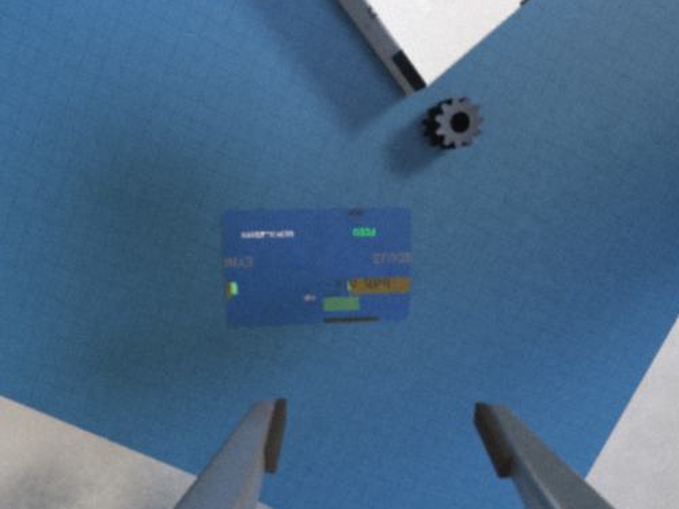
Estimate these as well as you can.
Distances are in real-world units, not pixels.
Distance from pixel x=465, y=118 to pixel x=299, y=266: 96 millimeters
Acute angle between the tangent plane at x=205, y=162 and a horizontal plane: 0 degrees
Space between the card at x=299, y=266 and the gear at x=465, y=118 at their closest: 29 millimeters
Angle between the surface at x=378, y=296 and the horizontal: 0 degrees
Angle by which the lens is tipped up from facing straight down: 12 degrees
